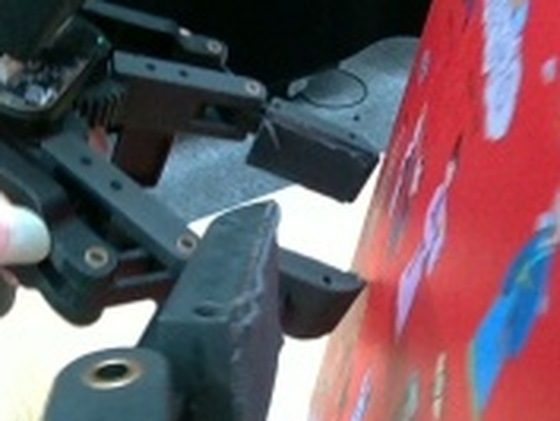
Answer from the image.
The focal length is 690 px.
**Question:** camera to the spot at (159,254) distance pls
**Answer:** Roughly 6.6 in

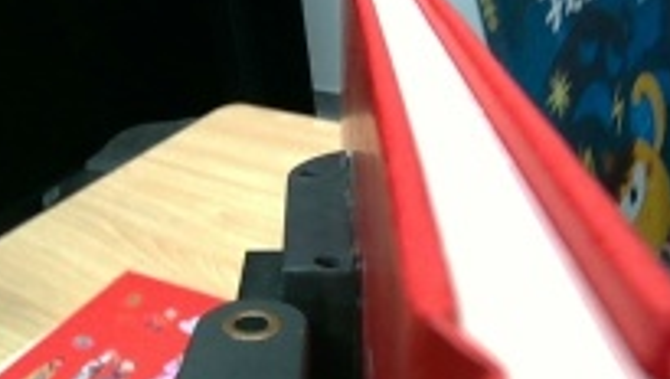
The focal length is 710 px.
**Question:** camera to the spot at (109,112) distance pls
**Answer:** Roughly 71.4 in

